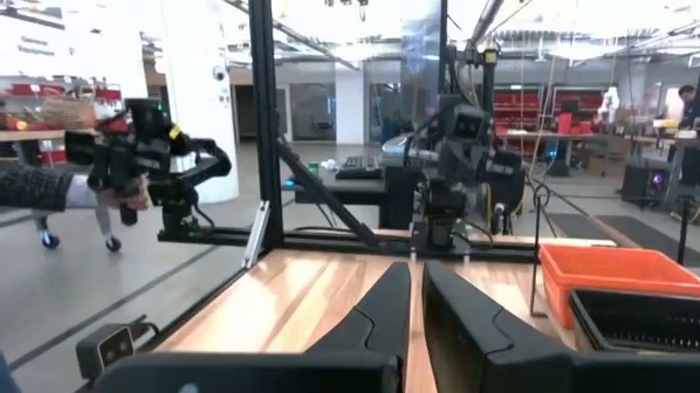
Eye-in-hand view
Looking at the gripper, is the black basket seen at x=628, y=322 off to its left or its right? Right
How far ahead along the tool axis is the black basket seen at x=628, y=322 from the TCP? About 9.6 inches
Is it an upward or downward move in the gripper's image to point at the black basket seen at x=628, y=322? Down
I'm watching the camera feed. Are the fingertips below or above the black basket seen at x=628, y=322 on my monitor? Above
